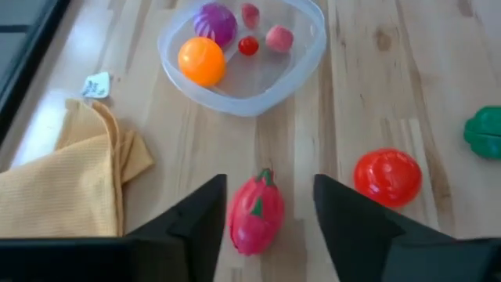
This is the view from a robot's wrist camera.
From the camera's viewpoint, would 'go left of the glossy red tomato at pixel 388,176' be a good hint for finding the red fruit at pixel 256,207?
Yes.
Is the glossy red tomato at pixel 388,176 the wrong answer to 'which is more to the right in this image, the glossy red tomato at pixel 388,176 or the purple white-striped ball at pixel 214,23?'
No.
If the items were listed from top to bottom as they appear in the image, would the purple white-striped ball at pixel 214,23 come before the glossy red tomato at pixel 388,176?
Yes.
